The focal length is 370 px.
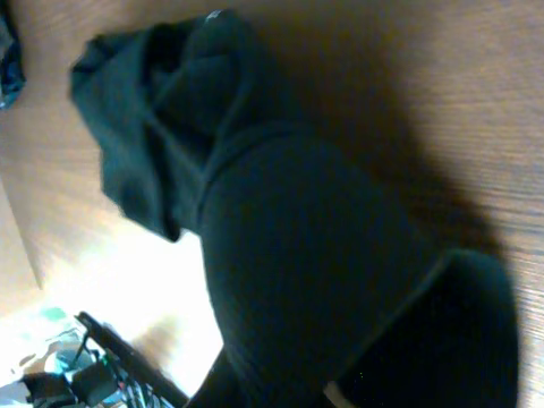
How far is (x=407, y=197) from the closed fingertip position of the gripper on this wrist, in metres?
0.136

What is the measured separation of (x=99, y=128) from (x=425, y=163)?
0.282 metres

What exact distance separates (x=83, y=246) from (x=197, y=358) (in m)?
0.312

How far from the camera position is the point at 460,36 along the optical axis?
0.162 meters

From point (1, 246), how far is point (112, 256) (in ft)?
2.048

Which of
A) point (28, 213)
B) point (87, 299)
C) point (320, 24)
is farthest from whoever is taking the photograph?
point (28, 213)

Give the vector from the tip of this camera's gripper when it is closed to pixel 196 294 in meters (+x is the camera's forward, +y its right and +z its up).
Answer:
(0.299, -0.078, -0.063)

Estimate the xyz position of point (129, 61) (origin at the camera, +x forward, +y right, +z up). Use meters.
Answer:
(0.273, -0.108, 0.107)

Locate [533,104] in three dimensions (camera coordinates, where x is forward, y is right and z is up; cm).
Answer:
(15.3, 10.7, 4.1)

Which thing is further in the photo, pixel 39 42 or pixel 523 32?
pixel 39 42

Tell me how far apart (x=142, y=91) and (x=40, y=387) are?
499 millimetres

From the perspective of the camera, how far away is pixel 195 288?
39.1cm

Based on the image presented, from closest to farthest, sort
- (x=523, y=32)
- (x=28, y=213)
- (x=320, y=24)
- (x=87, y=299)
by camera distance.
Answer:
(x=523, y=32) < (x=320, y=24) < (x=87, y=299) < (x=28, y=213)

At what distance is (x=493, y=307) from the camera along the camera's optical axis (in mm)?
180

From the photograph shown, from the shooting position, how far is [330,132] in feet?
0.723

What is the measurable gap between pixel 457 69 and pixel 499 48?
1.7cm

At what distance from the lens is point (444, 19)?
16.4 centimetres

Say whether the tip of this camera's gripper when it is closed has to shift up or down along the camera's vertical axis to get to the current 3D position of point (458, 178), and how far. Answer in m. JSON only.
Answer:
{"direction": "up", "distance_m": 0.047}

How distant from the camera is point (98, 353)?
652mm

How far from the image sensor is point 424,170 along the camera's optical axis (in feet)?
0.624

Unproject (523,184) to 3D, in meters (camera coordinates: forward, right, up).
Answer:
(0.163, 0.110, 0.009)

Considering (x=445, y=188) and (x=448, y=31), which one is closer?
(x=448, y=31)

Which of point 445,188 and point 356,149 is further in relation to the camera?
point 356,149

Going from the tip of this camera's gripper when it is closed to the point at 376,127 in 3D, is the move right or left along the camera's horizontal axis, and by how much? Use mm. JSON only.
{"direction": "right", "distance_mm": 60}

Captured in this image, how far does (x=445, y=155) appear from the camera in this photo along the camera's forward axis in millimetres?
181

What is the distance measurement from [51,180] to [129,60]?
18.13 inches

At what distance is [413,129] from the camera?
188 millimetres
